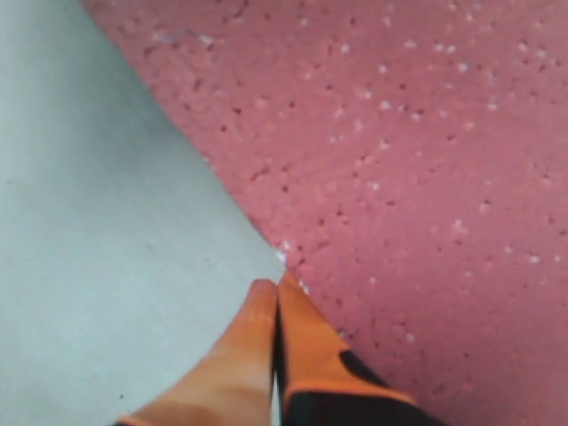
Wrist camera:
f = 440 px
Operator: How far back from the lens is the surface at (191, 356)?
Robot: 5.8 in
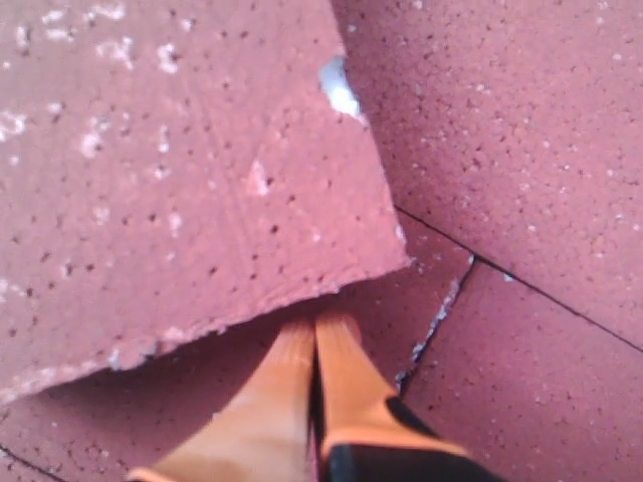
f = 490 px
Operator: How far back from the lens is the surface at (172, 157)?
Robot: 4.3 in
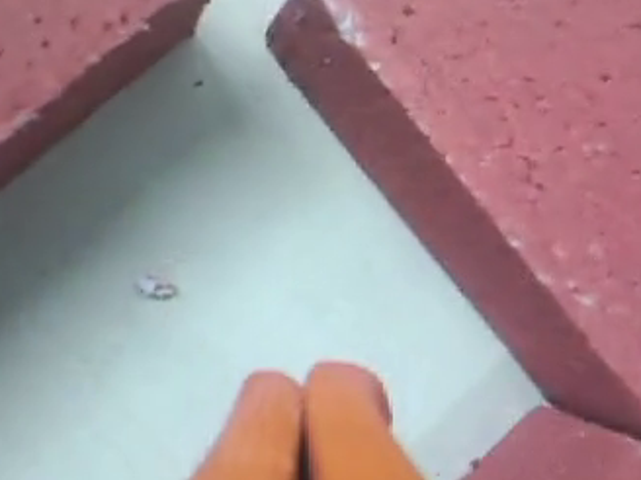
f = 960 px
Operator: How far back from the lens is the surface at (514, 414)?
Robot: 9.1 in
